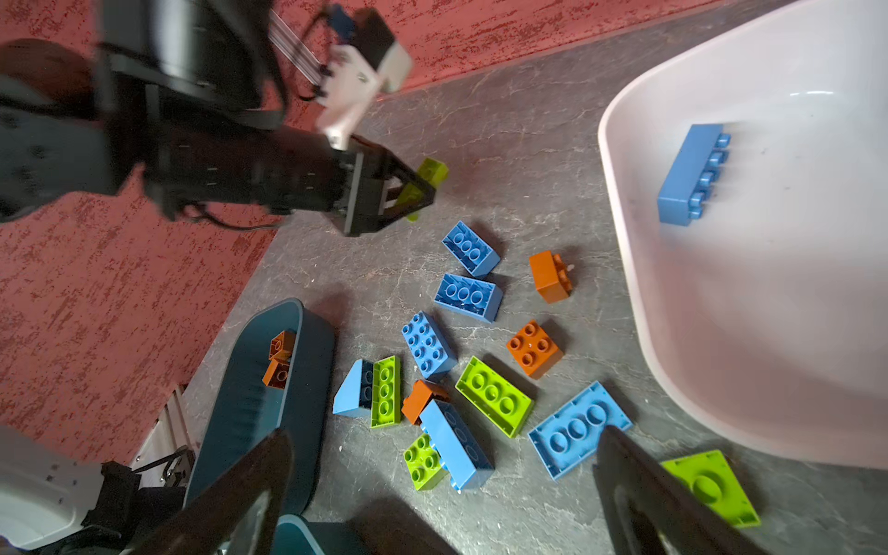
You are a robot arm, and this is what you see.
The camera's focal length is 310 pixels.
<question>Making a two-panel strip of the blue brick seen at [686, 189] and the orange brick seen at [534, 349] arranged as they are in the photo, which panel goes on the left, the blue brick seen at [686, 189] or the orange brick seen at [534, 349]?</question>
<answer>the orange brick</answer>
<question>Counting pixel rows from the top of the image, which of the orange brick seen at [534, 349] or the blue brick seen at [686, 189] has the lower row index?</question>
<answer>the blue brick</answer>
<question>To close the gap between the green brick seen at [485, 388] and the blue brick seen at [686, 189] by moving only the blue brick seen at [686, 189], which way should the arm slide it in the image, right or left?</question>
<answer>left</answer>
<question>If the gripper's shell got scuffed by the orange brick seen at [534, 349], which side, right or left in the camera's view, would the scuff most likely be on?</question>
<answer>right</answer>
